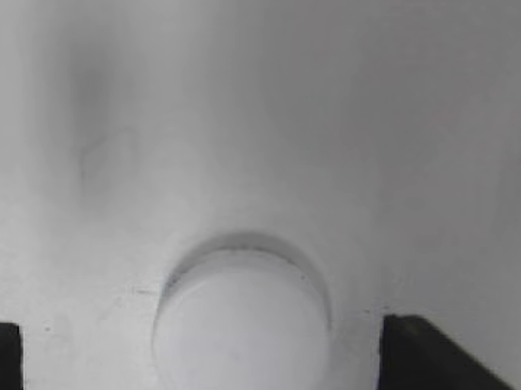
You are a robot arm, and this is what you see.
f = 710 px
In the direction the gripper is pointing, how far off is the cap?
A) 3.8 cm
B) 7.0 cm
Answer:
A)
What is the lateral distance, with direction, from the gripper tips to the cap?
Answer:
1.0 cm to the right
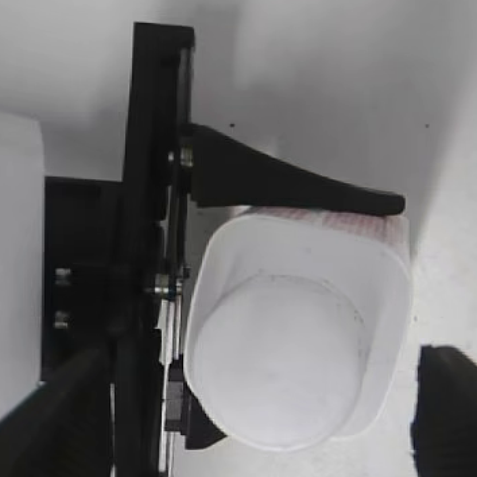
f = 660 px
In the direction the gripper is pointing, how far off is the round flat cap?
A) 2.5 cm
B) 1.3 cm
Answer:
A)
What is the lateral distance, with direction, from the gripper tips to the squarish bottle?
A) 2.8 cm to the right
B) 2.8 cm to the left
Answer:
A)
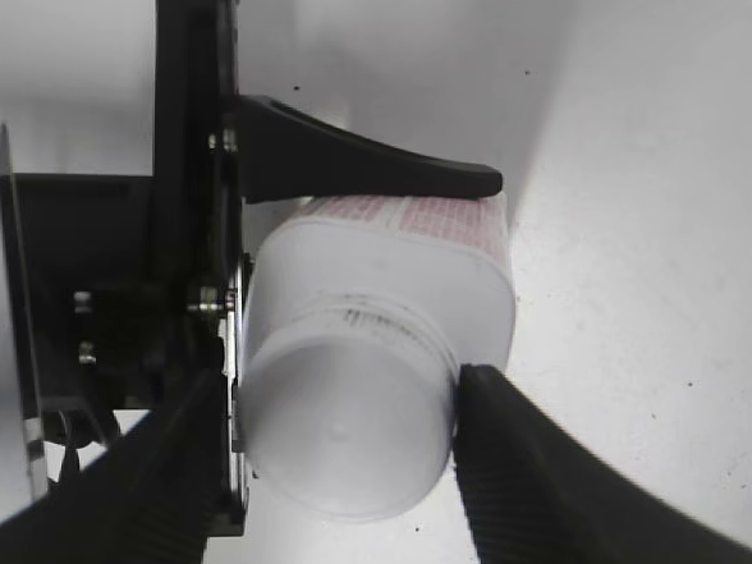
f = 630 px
What is the lateral distance, with direction, from the gripper tips to the cap at (345, 429)?
Answer:
0.1 cm to the right
